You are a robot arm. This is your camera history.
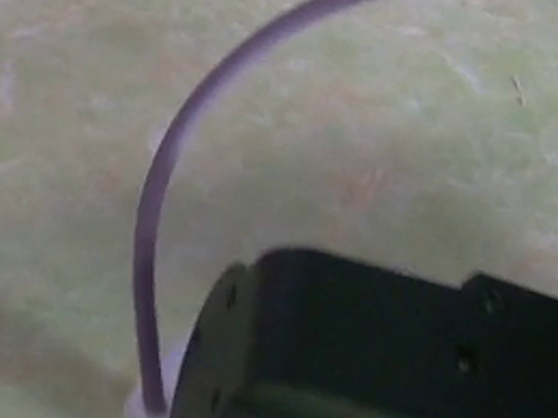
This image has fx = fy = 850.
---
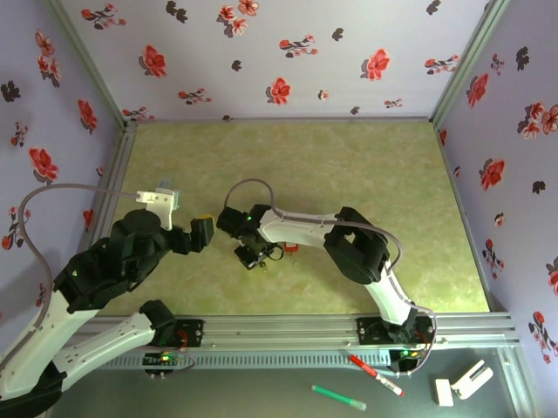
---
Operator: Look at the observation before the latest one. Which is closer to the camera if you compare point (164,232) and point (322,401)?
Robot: point (322,401)
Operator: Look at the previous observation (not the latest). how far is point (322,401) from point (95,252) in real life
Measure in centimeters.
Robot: 28
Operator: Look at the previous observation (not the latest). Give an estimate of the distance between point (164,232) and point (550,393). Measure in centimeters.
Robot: 29
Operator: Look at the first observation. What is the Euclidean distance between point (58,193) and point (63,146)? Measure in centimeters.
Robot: 3
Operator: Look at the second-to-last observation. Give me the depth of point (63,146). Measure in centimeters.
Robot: 47
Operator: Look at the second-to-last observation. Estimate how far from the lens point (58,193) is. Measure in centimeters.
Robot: 45
